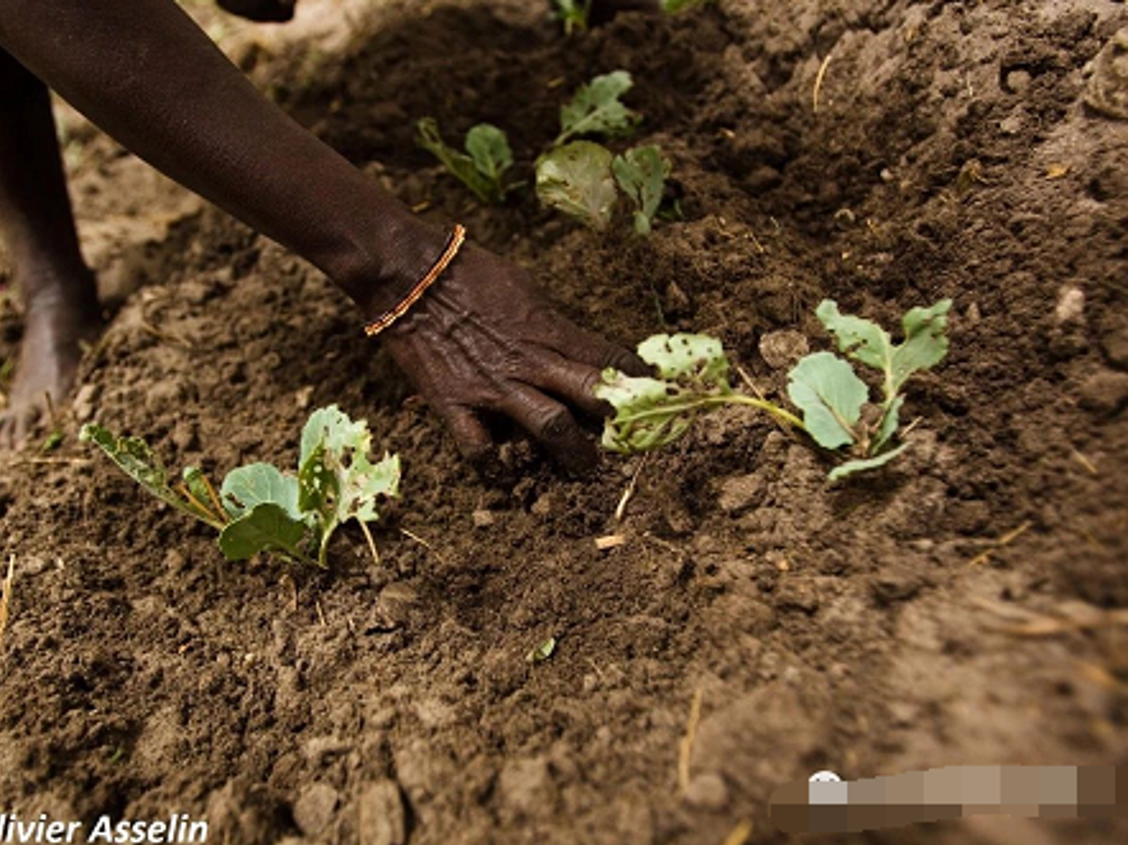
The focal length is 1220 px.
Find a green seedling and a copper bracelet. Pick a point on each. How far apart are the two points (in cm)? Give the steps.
Green seedling: pixel (807, 389), depth ≈ 52.0 cm
Copper bracelet: pixel (422, 284), depth ≈ 59.5 cm
Offset across the image ≈ 17.7 cm
Depth offset = 59.5 − 52.0 = 7.5 cm
Total distance = √(offset across the image² + depth offset²) = √(17.7² + 7.5²) = 19.2 cm
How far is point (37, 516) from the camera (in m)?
0.618
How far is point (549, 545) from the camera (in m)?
0.559
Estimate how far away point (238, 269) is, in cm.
74.8
